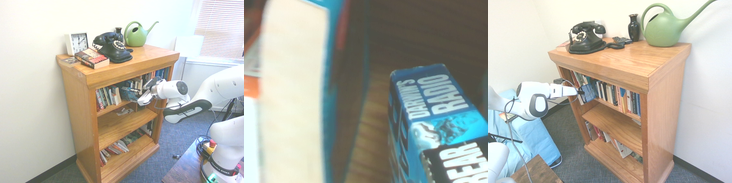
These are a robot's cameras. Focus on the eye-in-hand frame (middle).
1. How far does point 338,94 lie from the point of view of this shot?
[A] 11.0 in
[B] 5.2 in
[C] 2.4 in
A
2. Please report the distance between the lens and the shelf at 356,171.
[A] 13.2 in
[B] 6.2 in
A
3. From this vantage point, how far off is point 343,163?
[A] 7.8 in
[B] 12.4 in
B
